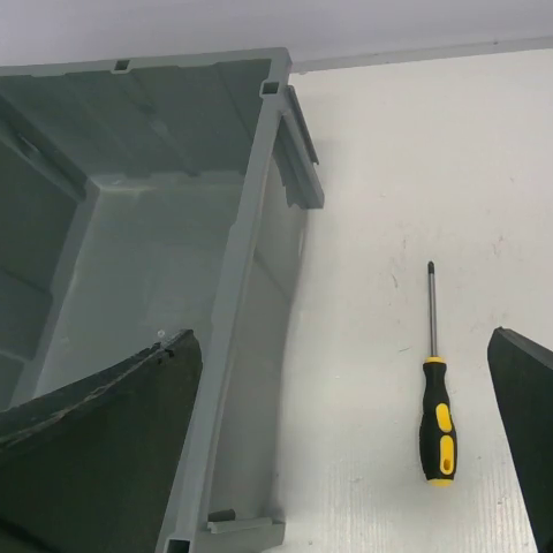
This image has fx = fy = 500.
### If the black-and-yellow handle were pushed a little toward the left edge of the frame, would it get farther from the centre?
No

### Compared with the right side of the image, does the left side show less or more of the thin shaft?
Less

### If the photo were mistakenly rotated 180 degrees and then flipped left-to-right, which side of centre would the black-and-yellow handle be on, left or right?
Right

